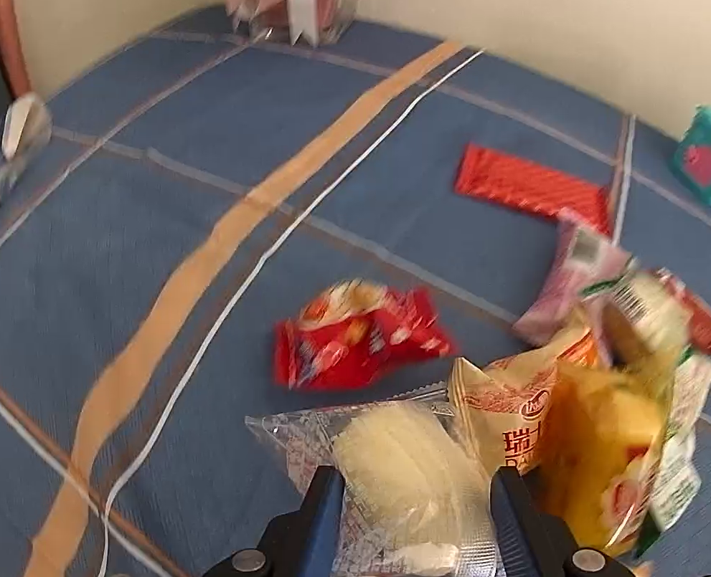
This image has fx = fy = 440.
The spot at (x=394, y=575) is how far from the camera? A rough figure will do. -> 10 cm
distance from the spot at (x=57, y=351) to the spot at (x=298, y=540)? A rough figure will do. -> 23 cm
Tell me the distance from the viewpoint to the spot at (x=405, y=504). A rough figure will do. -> 11 cm
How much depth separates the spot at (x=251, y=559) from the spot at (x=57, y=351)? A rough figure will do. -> 15 cm
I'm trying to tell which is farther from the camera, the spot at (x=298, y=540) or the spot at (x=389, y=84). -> the spot at (x=389, y=84)
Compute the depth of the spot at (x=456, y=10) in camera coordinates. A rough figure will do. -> 49 cm
